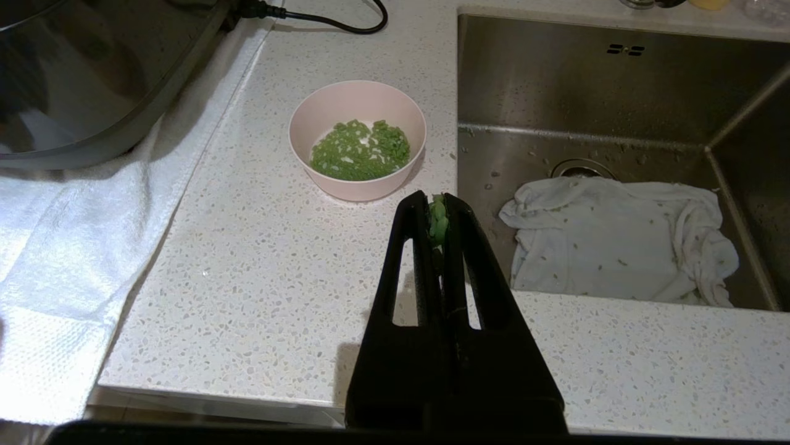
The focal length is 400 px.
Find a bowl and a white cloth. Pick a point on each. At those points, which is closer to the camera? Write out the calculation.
Bowl: pixel (366, 101), depth ≈ 37.8 cm
White cloth: pixel (621, 240), depth ≈ 55.3 cm
Comparison: 37.8 < 55.3
Answer: bowl
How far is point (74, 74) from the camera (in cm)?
25.8
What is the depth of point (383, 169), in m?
0.359
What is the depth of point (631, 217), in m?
0.569
